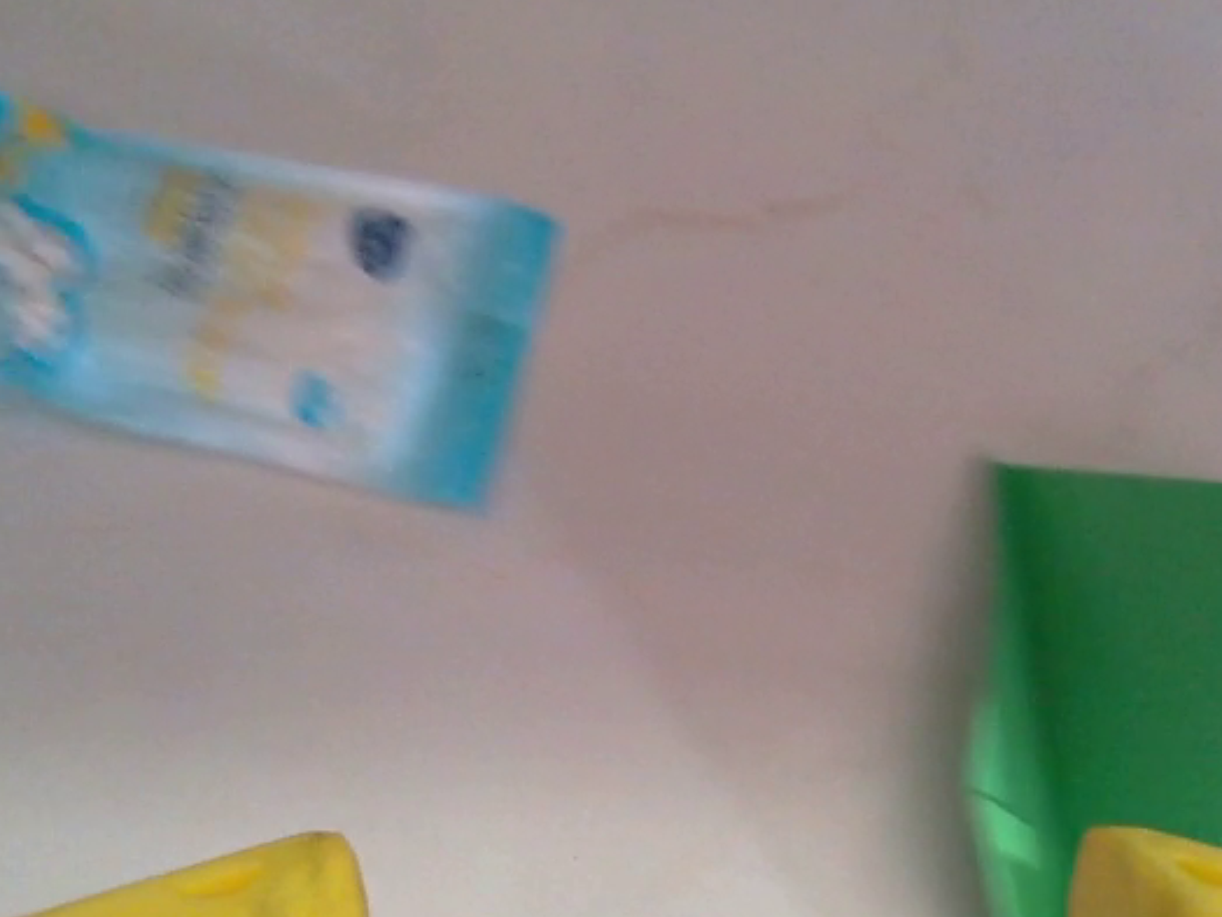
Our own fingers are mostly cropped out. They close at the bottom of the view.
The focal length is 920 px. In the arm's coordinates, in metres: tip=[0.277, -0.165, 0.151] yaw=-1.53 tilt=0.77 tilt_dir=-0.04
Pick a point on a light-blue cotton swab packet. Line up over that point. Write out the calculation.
Light-blue cotton swab packet: pixel (308, 318)
Spot straight below the gripper: (676, 859)
Error right in the picture ≈ -0.101 m
Error up in the picture ≈ 0.141 m
Picture right, in the arm's axes = (cos(yaw), sin(yaw)) = (cos(-1.53), sin(-1.53)) = (0.041, -0.999)
Picture up, in the arm's axes = (-sin(yaw), cos(yaw)) = (0.999, 0.041)
Move = error right × picture right + error up × picture up = -0.101 × (0.041, -0.999) + 0.141 × (0.999, 0.041) = (0.137, 0.107) m
New position = tip + move = (0.277, -0.165) + (0.137, 0.107) = (0.414, -0.058) m
Length of the move = √(0.137² + 0.107²) = 0.174 m
Lined up before the move (within 0.02 m)? 0.174 ≥ 0.02, so no
